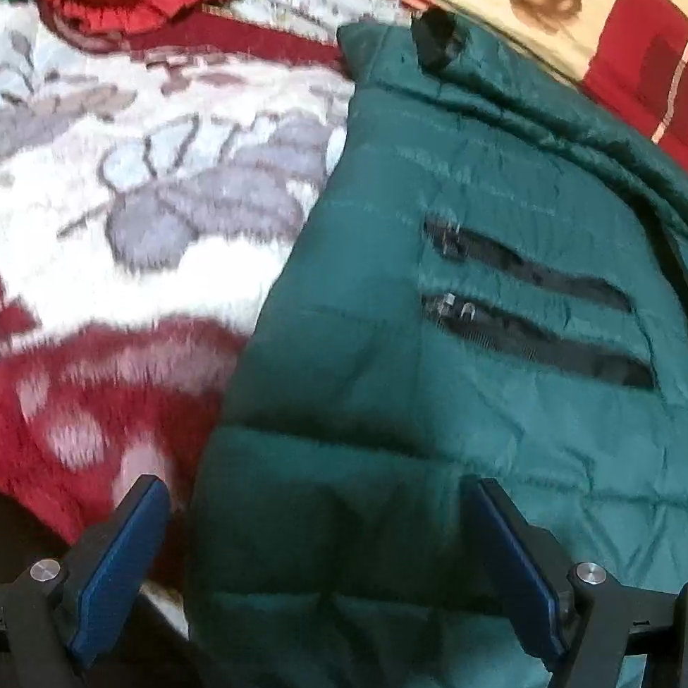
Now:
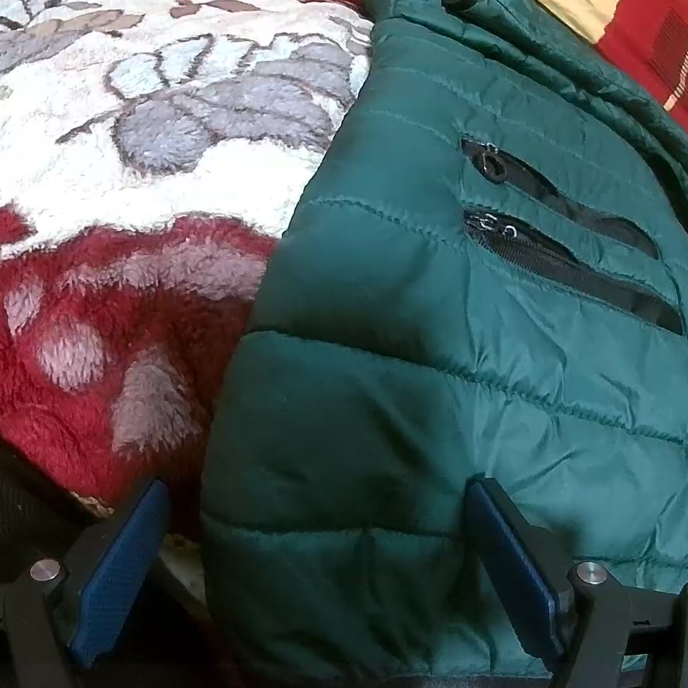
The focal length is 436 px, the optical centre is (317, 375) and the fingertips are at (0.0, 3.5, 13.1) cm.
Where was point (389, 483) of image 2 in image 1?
[343, 553]
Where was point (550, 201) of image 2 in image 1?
[514, 270]
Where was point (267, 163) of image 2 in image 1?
[241, 260]
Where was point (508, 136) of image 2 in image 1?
[475, 207]
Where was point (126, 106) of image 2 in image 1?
[117, 200]
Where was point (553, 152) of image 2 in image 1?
[523, 215]
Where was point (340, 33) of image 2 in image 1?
[319, 106]
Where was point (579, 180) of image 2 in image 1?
[549, 240]
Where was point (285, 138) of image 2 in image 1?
[258, 232]
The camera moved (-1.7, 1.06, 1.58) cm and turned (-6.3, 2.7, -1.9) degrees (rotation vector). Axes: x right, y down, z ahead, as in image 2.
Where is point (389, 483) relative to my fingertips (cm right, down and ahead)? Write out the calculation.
In image 1: (343, 553)
Lens distortion: small
With the camera's turn undone = (343, 553) rotated by (6.3, -2.7, 1.9) degrees = (317, 499)
Parallax in x = 317 - 389 = -72 px
Pixels from centre = 317 - 317 = 0 px
Depth = (focal length * move right - pixels from centre * move ahead) / parallax = (436 * (-1.7) - 0 * 1.58) / (-72) = (-741.2 - 0) / (-72) = -741.2 / (-72) = 10.3 cm
Right of the camera = (x - centre x) * depth / focal length = (389 - 317) * 10.3 / 436 = 1.7 cm
Down from the camera = (y - centre y) * depth / focal length = (483 - 375) * 10.3 / 436 = 2.6 cm
Offset = (right, down, depth) - fingertips = (1.7, 2.6, 10.3) - (0.0, 3.5, 13.1) = (1.7, -0.9, -2.8) cm
Would closing now pinch that exact spot? maybe
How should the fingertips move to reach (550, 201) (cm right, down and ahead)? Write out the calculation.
In image 1: (514, 270)
Lens distortion: too large to triangulate
Depth: about 14.2 cm
Right of the camera: about 9.0 cm
Down from the camera: about -6.8 cm
Offset = (right, down, depth) - fingertips = (9.0, -6.8, 14.2) - (0.0, 3.5, 13.1) = (9.0, -10.3, 1.1) cm
Would closing now pinch that exact spot? no
